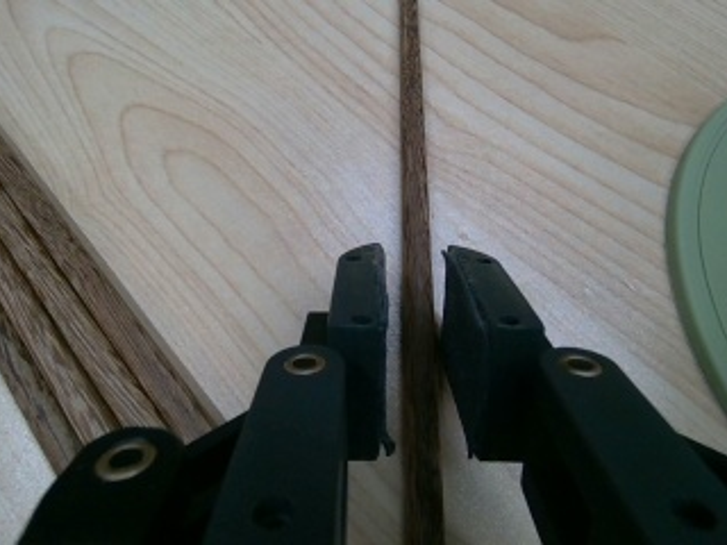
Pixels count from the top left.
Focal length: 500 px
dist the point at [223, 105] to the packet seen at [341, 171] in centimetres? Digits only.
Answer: No packet visible.
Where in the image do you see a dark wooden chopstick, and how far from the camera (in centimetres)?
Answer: [412, 171], 13.1 centimeters
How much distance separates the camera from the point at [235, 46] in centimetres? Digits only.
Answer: 15.2
